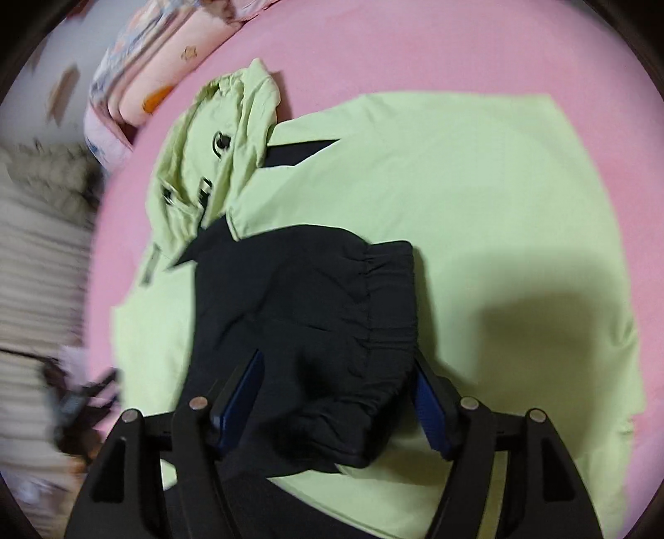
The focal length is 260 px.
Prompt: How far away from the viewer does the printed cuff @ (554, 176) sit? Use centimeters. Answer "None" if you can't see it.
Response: None

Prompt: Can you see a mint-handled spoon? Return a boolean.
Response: False

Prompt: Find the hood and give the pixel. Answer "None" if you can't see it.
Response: (216, 137)

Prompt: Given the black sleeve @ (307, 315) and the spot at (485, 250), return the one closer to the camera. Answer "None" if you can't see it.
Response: The spot at (485, 250).

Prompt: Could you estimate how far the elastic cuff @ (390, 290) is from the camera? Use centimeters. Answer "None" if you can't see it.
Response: 11.6 centimeters.

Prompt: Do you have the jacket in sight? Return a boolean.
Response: True

